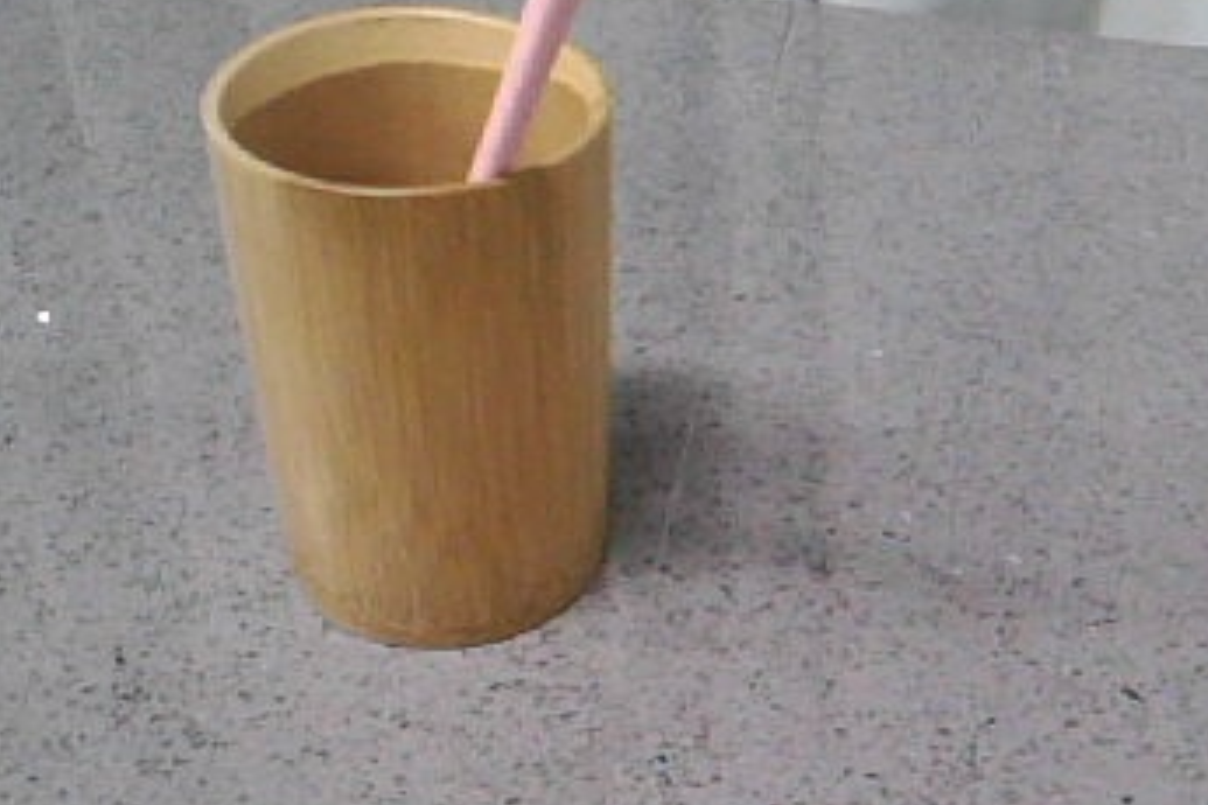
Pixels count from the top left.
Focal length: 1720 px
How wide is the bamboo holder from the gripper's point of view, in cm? 8cm.
